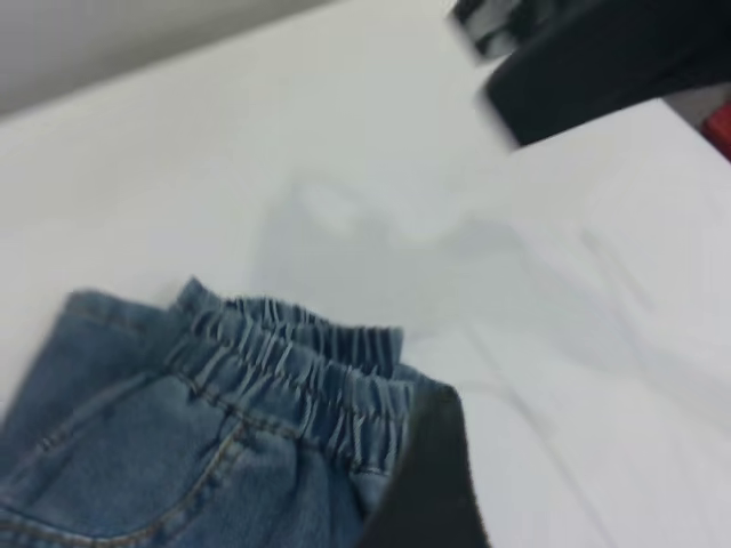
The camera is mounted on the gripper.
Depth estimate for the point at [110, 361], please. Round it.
It's roughly 36cm from the lens.

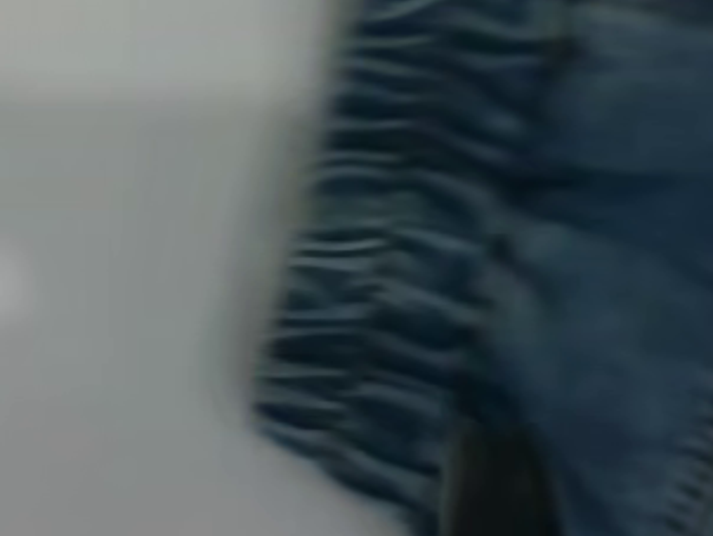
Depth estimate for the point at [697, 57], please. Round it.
It's roughly 31cm from the lens.

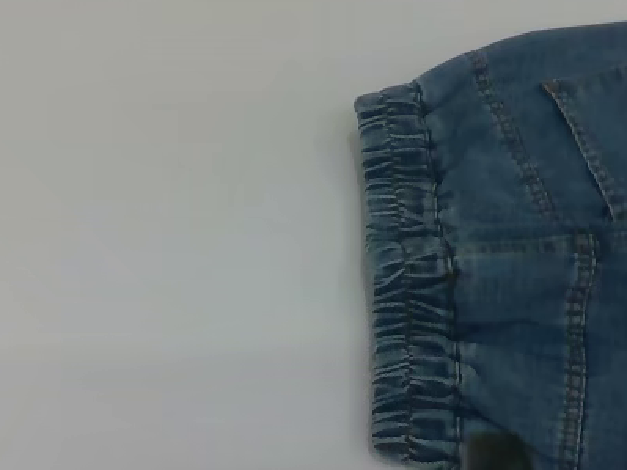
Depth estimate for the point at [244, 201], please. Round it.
It's roughly 56cm from the lens.

